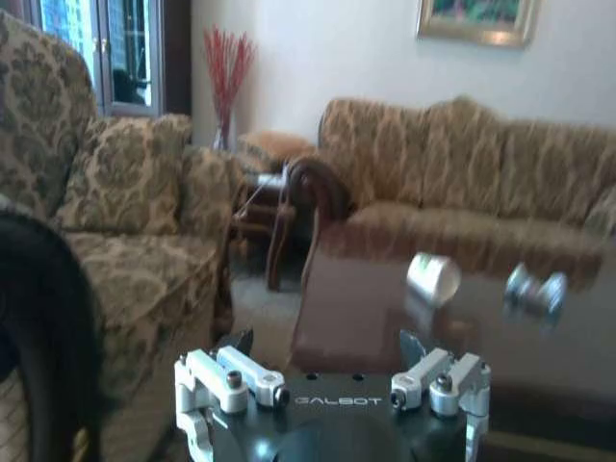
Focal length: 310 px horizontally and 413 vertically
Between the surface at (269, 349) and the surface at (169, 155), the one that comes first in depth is the surface at (169, 155).
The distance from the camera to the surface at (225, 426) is 0.12 m.
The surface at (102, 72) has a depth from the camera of 2.29 m.
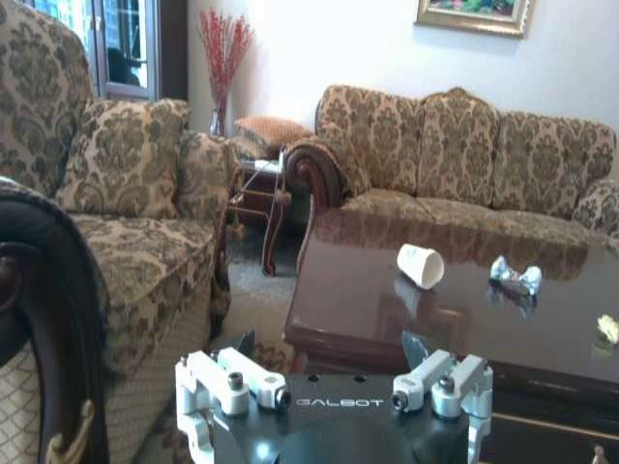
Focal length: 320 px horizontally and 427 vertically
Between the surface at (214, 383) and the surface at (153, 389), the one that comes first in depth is the surface at (214, 383).
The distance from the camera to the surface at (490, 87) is 2.45 m.
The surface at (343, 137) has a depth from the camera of 1.94 m.
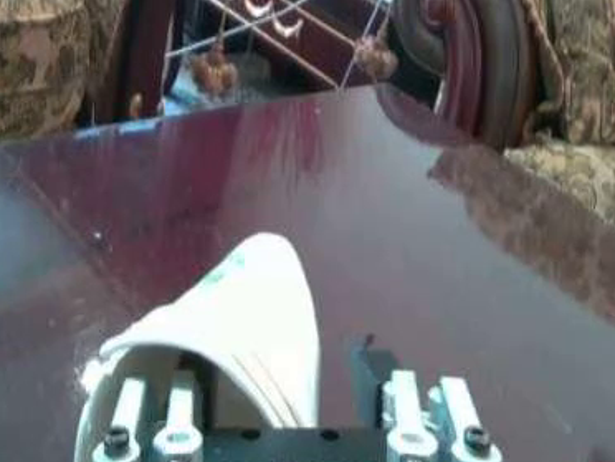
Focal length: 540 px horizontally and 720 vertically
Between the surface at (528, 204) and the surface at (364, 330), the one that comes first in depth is the surface at (364, 330).
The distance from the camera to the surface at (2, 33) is 0.65 m.
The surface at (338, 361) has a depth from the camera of 0.30 m.
